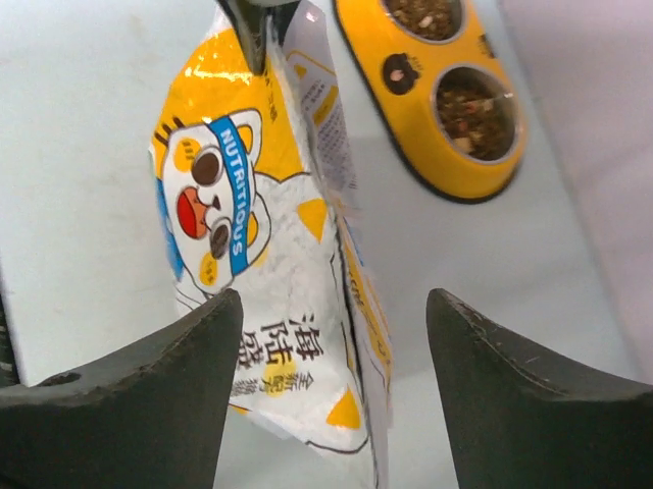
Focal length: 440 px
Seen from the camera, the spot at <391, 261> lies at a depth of 51.5 cm.
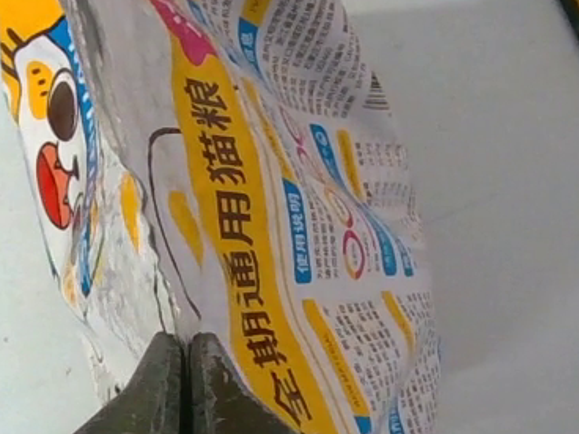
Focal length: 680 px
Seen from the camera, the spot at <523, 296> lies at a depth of 43.0 cm.
